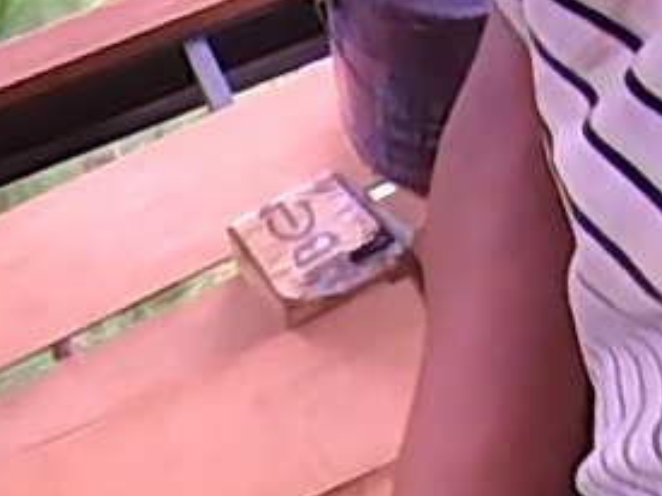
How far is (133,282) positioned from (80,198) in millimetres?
120

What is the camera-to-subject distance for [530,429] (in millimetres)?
408

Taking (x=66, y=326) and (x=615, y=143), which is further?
(x=66, y=326)

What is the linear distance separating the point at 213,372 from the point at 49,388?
0.606ft

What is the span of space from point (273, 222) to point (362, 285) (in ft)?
0.397

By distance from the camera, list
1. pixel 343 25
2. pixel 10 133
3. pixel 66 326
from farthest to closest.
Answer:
pixel 10 133
pixel 66 326
pixel 343 25

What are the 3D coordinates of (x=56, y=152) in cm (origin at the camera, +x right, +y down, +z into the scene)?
(-37.9, -13.1, 186.0)

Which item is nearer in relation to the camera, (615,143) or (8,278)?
(615,143)

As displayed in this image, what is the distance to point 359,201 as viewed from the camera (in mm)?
1495

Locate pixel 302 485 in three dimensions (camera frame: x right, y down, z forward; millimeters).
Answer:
(-31, 253, 1445)

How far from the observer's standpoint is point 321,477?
1.446 m

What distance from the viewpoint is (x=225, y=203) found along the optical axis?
5.279 feet

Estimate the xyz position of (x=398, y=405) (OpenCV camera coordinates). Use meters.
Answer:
(0.073, 0.172, 1.474)

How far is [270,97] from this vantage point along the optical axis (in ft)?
5.706

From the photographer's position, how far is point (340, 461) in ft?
4.762

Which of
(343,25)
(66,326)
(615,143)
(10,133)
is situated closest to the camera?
(615,143)

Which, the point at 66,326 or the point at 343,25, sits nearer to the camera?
the point at 343,25

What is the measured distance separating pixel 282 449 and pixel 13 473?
29.3 centimetres

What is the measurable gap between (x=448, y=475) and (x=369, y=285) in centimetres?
110.8

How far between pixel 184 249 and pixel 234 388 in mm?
186

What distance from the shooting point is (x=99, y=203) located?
159.1 cm

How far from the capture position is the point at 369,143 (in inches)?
59.48

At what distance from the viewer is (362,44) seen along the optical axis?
55.41 inches
